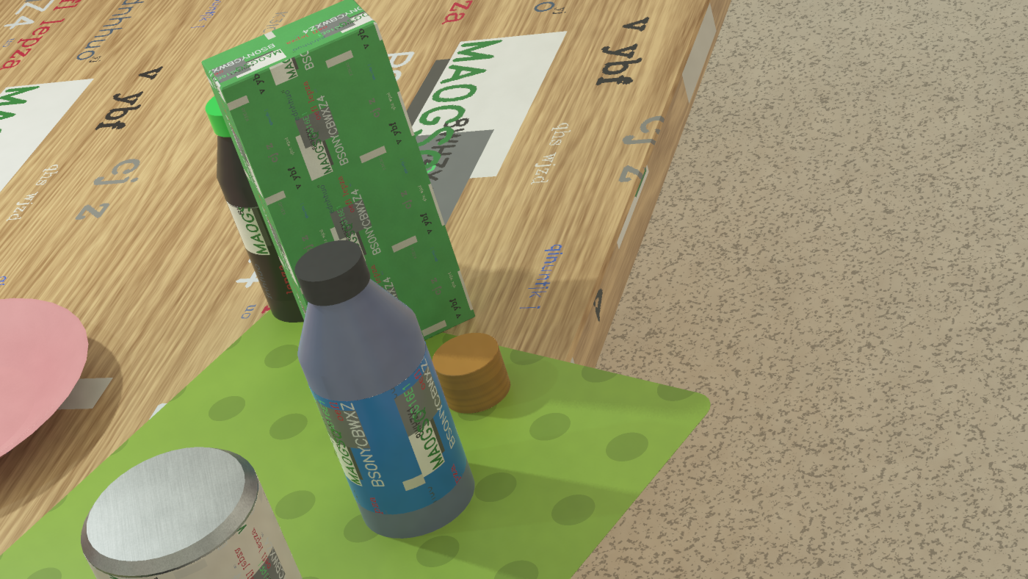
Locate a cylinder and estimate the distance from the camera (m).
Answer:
(471,372), 0.931 m

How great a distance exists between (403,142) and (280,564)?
25.6 centimetres

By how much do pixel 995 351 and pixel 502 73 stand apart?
2.650ft

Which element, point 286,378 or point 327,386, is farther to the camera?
point 286,378

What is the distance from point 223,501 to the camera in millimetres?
756

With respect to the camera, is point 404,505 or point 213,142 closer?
point 404,505

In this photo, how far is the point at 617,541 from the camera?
5.825 feet

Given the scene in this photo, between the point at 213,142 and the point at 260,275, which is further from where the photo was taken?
the point at 213,142

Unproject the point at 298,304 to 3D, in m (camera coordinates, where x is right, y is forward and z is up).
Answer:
(-0.113, 1.008, -0.008)

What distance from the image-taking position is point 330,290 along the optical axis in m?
0.82

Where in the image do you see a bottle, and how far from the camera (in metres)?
[379,397], 0.837 metres

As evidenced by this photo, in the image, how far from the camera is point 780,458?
1.81 m

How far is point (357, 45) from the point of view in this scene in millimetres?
917

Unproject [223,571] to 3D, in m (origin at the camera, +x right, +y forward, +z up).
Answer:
(-0.112, 0.746, -0.109)

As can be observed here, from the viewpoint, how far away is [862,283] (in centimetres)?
199.7

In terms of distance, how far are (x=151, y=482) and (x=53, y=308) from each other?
336mm

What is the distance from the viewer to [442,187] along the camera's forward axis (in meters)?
1.13

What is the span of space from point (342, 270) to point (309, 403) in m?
0.18

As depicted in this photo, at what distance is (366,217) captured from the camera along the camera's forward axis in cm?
96.0
